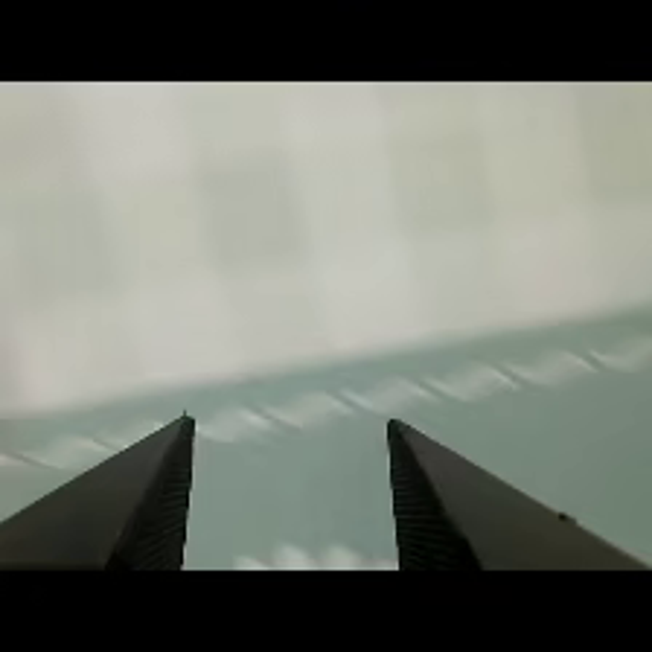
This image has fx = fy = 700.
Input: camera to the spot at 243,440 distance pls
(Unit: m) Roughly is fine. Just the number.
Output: 0.29
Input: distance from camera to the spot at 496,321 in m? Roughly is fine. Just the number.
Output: 0.29
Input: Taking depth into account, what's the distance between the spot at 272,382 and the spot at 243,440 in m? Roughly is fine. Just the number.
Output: 0.03
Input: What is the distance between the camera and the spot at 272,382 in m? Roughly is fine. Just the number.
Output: 0.28
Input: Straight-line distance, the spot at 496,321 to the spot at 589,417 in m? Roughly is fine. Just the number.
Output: 0.06
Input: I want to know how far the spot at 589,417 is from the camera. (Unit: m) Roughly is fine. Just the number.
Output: 0.29
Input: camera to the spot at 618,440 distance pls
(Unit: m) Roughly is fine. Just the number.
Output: 0.29
